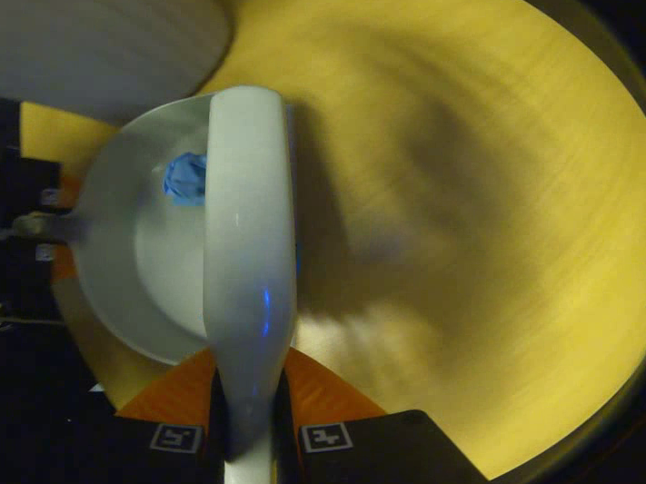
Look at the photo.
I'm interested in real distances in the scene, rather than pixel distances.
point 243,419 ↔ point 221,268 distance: 67 millimeters
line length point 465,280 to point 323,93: 158 millimeters
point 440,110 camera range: 159 millimeters
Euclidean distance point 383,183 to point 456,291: 86 millimeters
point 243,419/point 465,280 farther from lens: point 465,280
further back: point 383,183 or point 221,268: point 383,183
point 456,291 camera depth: 164 millimeters
